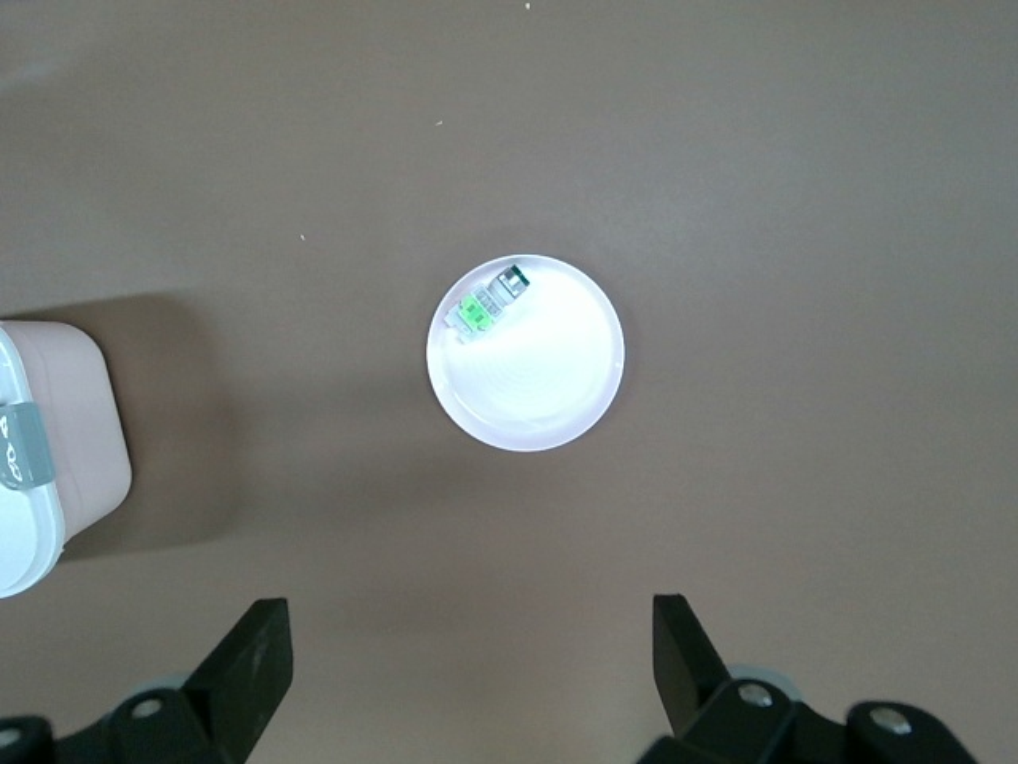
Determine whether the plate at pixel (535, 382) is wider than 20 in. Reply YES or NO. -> NO
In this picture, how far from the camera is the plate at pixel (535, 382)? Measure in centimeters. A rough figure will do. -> 59
